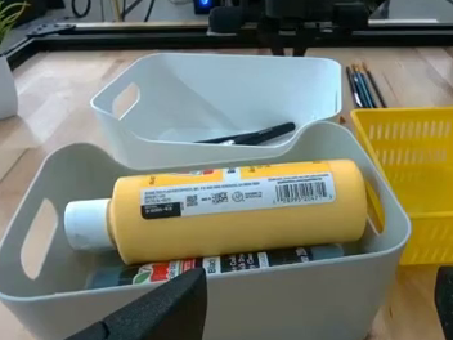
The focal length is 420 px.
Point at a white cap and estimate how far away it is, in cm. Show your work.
Pixel: (85, 213)
Opposite edges: (86, 201), (90, 249)
Apparent size = sqrt((90 - 86)^2 + (249 - 201)^2) = 48 px
Physical size: about 2.6 cm
Depth = focal length * physical size / apparent size = 420 * 2.6 / 48 = 22.8 cm
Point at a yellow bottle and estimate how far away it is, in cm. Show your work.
Pixel: (254, 207)
Opposite edges: (64, 226), (365, 198)
Apparent size = sqrt((365 - 64)^2 + (226 - 198)^2) = 302 px
Physical size: about 16.6 cm
Depth = focal length * physical size / apparent size = 420 * 16.6 / 302 = 23.1 cm
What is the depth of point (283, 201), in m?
0.225
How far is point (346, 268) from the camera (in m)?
0.190
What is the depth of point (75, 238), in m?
0.228
